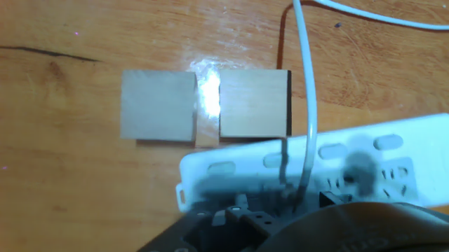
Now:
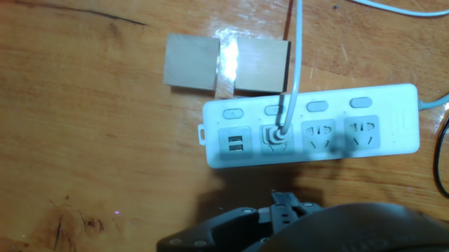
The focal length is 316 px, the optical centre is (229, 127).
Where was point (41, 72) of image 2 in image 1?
out of view
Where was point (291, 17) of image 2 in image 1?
[284, 40]
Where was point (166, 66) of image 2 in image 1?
[124, 114]
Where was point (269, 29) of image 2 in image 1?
[257, 57]
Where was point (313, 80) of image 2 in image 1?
[320, 117]
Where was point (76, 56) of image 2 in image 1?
[7, 107]
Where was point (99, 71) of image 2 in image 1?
[39, 125]
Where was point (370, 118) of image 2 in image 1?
[402, 162]
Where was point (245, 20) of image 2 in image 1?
[227, 48]
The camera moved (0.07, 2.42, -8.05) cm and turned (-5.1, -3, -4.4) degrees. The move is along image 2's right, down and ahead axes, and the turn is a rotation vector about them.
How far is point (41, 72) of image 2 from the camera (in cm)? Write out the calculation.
In image 1: out of view, so can't triangulate
Estimated depth ≈ 35.0 cm
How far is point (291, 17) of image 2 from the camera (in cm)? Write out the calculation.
In image 1: (284, 40)
Lens distortion: small
Without the rotation = (284, 40) rotated by (5.1, 3, 4.4) degrees = (311, 13)
Shift in x = 311 − 291 = 20 px
Pixels from centre = 311 − 229 = 82 px
Depth = (focal length × move right − pixels from centre × move ahead) ÷ shift = (316 × 0.07 − 82 × (-8.05)) ÷ 20 = (22.12 − (-660.1)) ÷ 20 = 682.22 ÷ 20 = 34.1 cm
